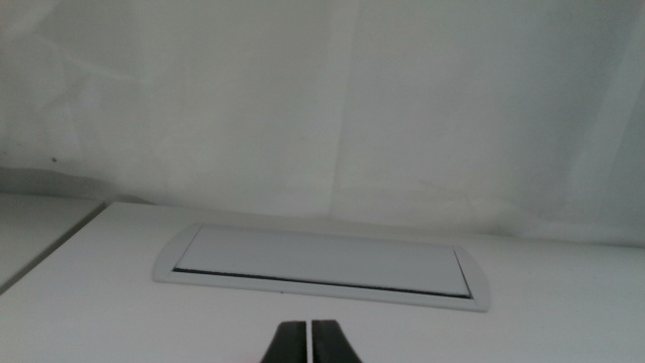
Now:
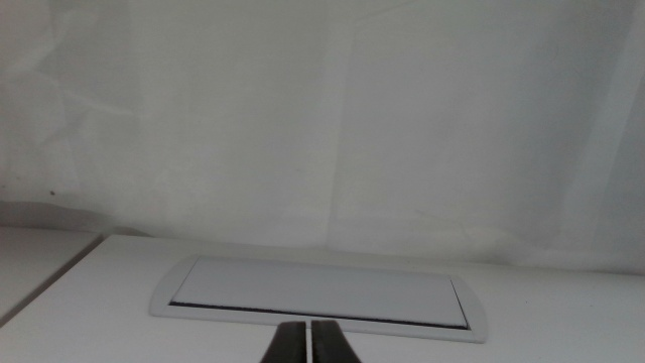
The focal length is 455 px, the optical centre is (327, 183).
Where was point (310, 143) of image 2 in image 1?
[315, 111]
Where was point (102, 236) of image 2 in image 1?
[104, 203]
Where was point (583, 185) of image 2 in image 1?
[590, 156]
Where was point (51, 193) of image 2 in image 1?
[53, 159]
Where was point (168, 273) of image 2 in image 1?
[172, 241]
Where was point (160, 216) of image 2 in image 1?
[163, 184]
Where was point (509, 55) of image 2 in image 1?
[521, 21]
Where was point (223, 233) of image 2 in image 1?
[226, 202]
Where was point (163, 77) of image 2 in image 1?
[164, 40]
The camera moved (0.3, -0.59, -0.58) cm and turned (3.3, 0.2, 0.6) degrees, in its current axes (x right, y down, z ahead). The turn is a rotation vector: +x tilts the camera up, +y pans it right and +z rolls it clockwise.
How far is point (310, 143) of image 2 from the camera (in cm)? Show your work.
Same point in image 1: (315, 111)
Lens distortion: small
Corrected for the turn = (315, 111) rotated by (-3.3, -0.2, -0.6) degrees = (313, 138)
Parallax in y = 138 - 143 = -5 px, too small to triangulate
Depth by eye: about 52.9 cm
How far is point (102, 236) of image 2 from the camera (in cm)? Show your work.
Same point in image 1: (104, 203)
Lens distortion: small
Corrected for the turn = (104, 203) rotated by (-3.3, -0.2, -0.6) degrees = (101, 232)
Parallax in y = 232 - 236 = -4 px, too small to triangulate
Depth by eye: about 60.5 cm
